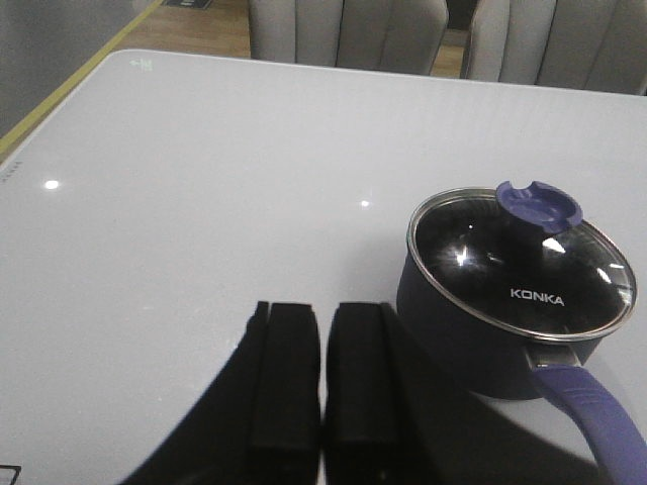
> Which of the surface at column 267, row 468 and the pot at column 475, row 337 is at the greater distance from the camera?
[A] the pot at column 475, row 337 [B] the surface at column 267, row 468
A
> What's the depth of the surface at column 559, row 258 in this frame?
[A] 0.380 m [B] 0.830 m
A
> The surface at column 490, row 68 is how far from the camera?
[A] 5.952 m [B] 1.265 m [C] 2.744 m
B
> If you measured from the camera, would the surface at column 156, row 176 or the surface at column 249, row 88 be closer?
[A] the surface at column 249, row 88 [B] the surface at column 156, row 176
B
> camera to the surface at column 259, row 319 distance pls
[A] 0.068 m [B] 0.106 m [C] 0.044 m [D] 0.166 m
B
> Find the depth of the surface at column 42, row 338.
[A] 0.181 m [B] 1.898 m [C] 0.867 m [D] 0.396 m
D
